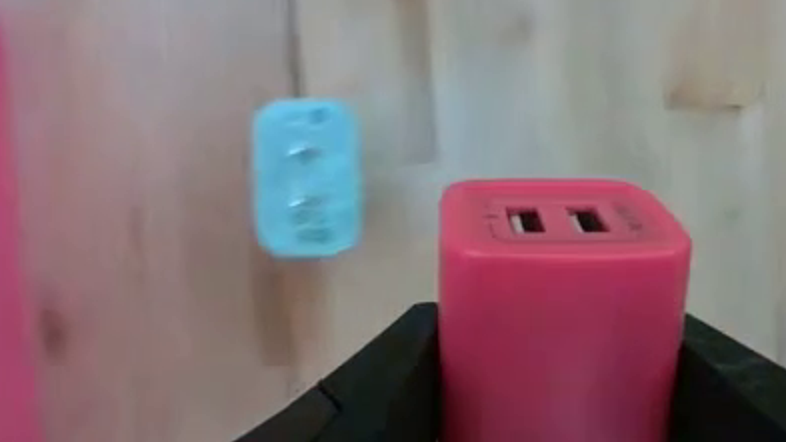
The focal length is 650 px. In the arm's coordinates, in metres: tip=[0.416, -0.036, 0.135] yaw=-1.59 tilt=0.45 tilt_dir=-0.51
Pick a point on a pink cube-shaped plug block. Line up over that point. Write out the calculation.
Pink cube-shaped plug block: pixel (563, 335)
Spot straight below the gripper: (547, 333)
Gap right in the picture ~ -0.006 m (measured in the arm's xy plane; from this camera angle, the point appears right of the landing spot)
Gap up in the picture ~ 0.004 m
Picture right, in the arm's axes = (cos(yaw), sin(yaw)) = (cos(-1.59), sin(-1.59)) = (-0.019, -1.000)
Picture up, in the arm's axes = (-sin(yaw), cos(yaw)) = (1.000, -0.019)
Move = gap right * picture right + gap up * picture up = -0.006 * (-0.019, -1.000) + 0.004 * (1.000, -0.019) = (0.004, 0.006) m
New position = tip + move = (0.416, -0.036) + (0.004, 0.006) = (0.420, -0.030) m
Length of the move = sqrt(0.004**2 + 0.006**2) = 0.007 m
Lined up before the move (within 0.02 m)? 0.007 < 0.02, so yes
